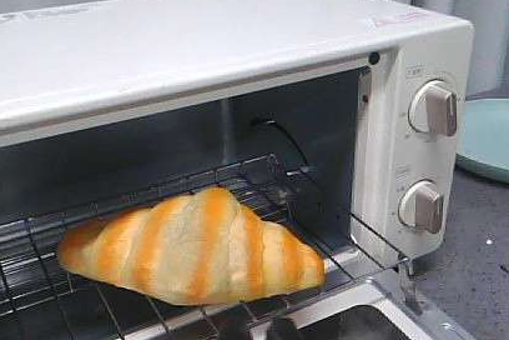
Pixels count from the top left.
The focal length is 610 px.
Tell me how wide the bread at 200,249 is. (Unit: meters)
0.064 meters.
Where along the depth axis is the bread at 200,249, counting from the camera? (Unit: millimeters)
322 millimeters.
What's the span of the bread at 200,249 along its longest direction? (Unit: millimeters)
141 millimeters.
